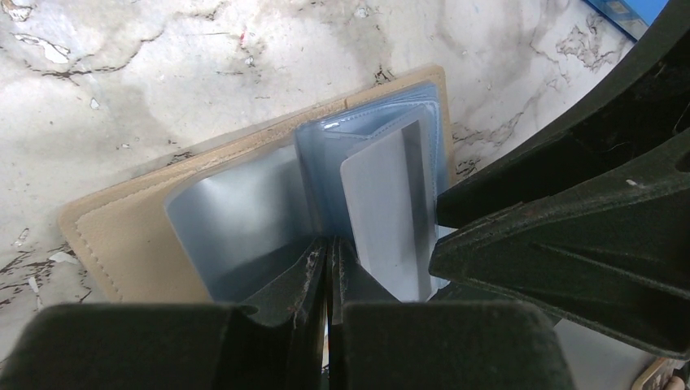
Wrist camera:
What's the range from the camera to the point at (61, 82)? No need to be exact. Answer in a sentence.

I'd say 9 centimeters.

Need depth of the point at (28, 215) from the camera. No need to be exact. Answer in a sentence.

It's about 10 centimeters away.

Need the farther of the point at (548, 177) and the point at (573, 195) from the camera. Answer in a sentence.

The point at (548, 177), it's more distant.

Range to the point at (435, 132)? No need to be exact. Tell me briefly.

17 centimeters from the camera.

depth from camera for the point at (100, 167)
No need to be exact. Tell me briefly.

Maybe 10 centimeters.

I need the actual distance from the point at (548, 177) to the point at (100, 167), not the on-screen one. No need to be exact. Tell me briefly.

~16 centimeters

